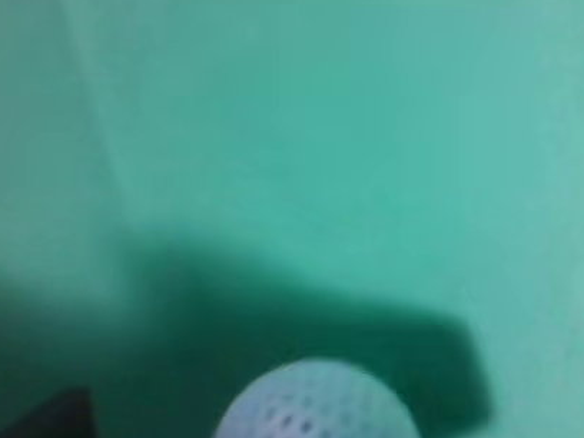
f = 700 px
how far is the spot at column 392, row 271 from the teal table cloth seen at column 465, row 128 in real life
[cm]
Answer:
Just about 3.5 centimeters.
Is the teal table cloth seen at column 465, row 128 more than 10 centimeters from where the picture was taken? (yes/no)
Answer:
Yes
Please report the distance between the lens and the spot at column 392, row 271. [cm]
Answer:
Roughly 15.2 centimeters.
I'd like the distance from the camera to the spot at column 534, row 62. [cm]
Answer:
Depth: 15.1 centimeters.
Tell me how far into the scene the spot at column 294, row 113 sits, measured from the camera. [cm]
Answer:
That's 15.7 centimeters.
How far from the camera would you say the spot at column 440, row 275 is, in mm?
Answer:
151 millimeters from the camera.
